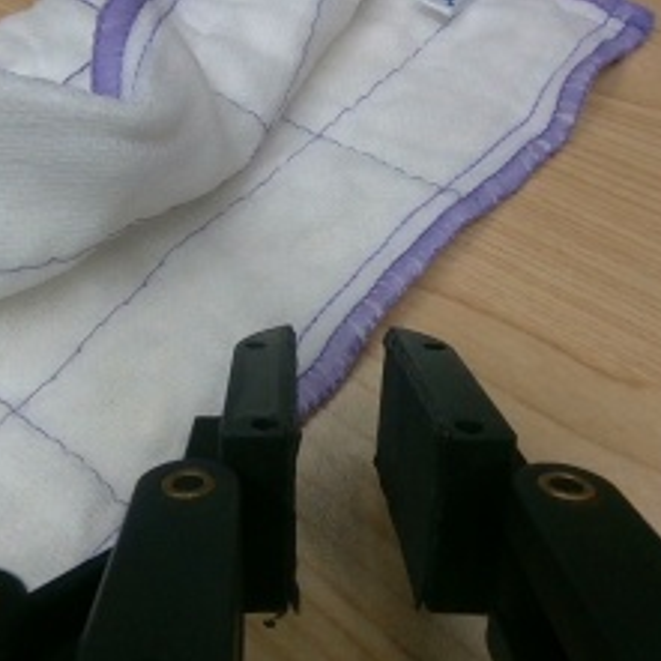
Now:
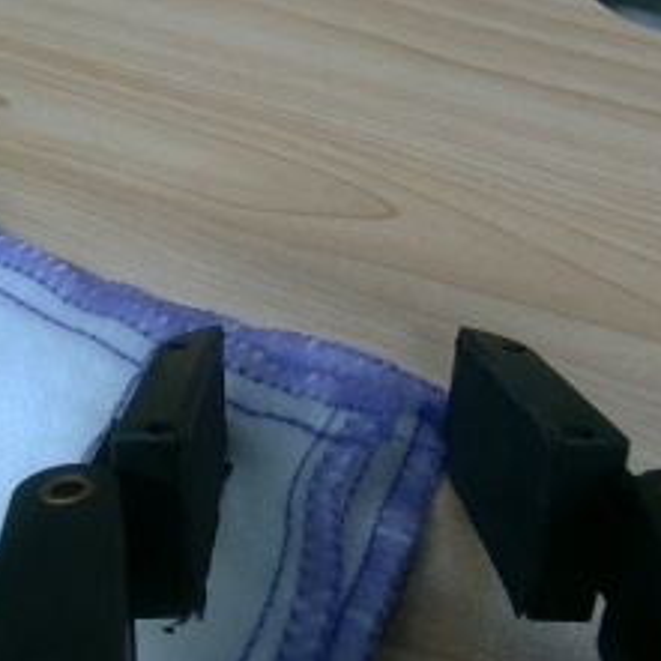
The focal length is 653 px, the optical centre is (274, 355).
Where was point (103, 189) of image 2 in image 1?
out of view
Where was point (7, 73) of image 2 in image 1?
out of view
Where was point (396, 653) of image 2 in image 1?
[597, 98]
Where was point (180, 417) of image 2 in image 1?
on the gripper
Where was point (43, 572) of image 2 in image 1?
on the gripper
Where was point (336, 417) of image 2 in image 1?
[569, 1]
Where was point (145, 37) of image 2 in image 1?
out of view
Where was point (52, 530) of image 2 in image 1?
on the gripper
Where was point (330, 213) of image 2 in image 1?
out of view
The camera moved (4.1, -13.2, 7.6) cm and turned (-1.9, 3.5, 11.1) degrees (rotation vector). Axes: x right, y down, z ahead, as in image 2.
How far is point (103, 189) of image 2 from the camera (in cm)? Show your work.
Match in image 1: out of view, so can't triangulate
Depth ≈ 14.4 cm
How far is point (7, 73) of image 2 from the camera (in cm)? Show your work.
Match in image 1: out of view, so can't triangulate
Depth ≈ 16.4 cm
